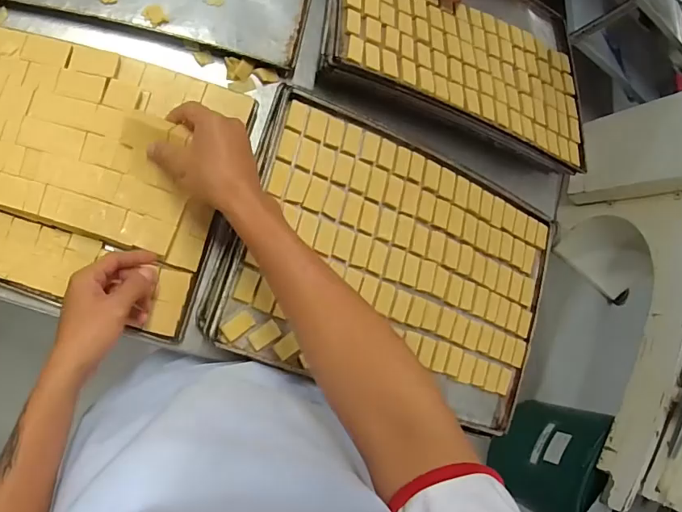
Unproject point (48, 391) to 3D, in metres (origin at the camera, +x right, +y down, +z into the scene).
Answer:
(-0.243, 0.116, 0.355)

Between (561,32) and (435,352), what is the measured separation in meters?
0.61

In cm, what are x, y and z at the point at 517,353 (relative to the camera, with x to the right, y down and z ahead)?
(26.2, 12.9, 67.7)

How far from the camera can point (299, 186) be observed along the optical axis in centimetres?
57.4

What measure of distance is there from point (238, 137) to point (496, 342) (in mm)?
439

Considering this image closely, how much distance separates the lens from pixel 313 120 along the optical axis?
0.59m

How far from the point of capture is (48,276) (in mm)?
477

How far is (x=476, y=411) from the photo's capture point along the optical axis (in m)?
0.65

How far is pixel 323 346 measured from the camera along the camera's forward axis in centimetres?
37.6

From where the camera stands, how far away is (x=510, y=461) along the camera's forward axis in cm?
154.8

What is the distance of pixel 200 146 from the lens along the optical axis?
17.57 inches

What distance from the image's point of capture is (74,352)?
37.2 centimetres

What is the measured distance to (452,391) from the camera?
2.070ft

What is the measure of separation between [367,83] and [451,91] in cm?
11.5

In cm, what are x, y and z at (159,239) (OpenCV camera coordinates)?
(-19.4, -1.9, 50.8)
